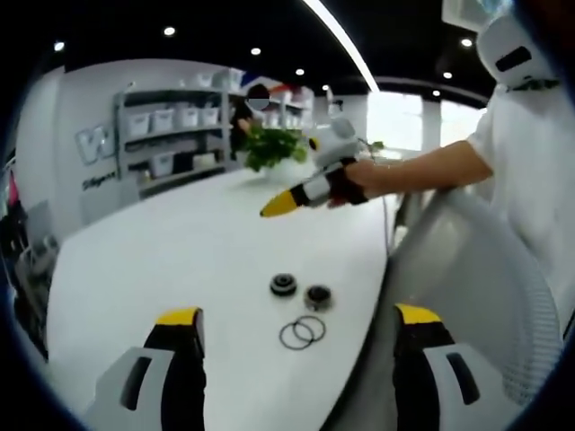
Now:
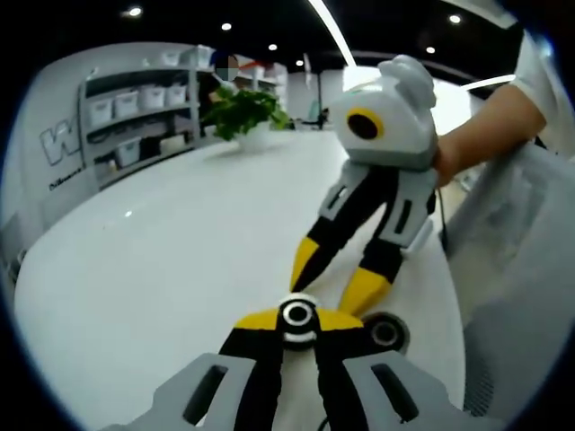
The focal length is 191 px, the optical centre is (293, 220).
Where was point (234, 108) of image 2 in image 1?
[263, 146]
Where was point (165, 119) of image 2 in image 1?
[198, 137]
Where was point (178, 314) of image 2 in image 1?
[226, 280]
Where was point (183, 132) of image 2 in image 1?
[214, 150]
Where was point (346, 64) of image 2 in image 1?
[370, 89]
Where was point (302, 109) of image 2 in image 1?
hidden
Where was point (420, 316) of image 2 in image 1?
[348, 294]
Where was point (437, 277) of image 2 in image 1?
[372, 278]
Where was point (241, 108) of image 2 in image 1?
[268, 146]
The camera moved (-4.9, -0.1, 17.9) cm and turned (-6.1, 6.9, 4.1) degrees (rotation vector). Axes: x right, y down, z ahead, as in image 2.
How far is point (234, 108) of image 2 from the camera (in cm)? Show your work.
Match in image 1: (263, 146)
Lens distortion: too large to triangulate
Estimated depth ~ 60.7 cm
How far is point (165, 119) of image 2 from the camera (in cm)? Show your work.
Match in image 1: (198, 137)
Lens distortion: too large to triangulate
Estimated depth ~ 194.4 cm
